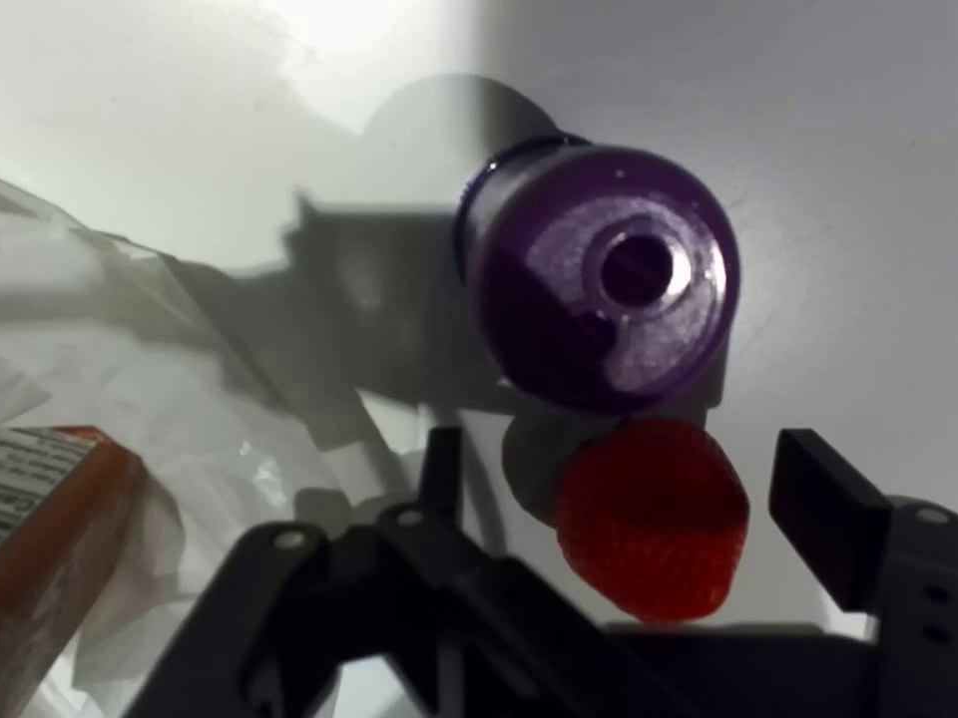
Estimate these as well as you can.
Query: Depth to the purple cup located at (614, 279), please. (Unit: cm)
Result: 11.6 centimeters
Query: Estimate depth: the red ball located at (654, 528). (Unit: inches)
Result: 6.1 inches
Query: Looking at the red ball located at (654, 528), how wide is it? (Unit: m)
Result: 0.043 meters
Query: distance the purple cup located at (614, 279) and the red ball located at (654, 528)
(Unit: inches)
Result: 2.5 inches
